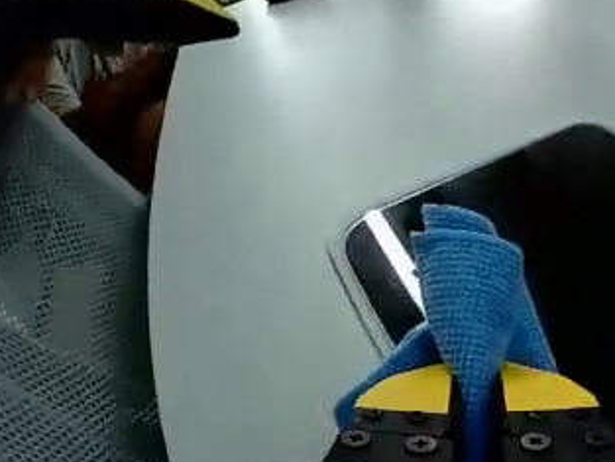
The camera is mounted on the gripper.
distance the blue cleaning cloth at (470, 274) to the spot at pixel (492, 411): 0.04 m
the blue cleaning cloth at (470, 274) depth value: 0.10 m
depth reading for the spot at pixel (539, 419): 0.07 m
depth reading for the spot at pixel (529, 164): 0.18 m
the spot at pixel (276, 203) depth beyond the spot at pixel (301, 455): 0.09 m
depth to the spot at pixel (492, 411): 0.08 m
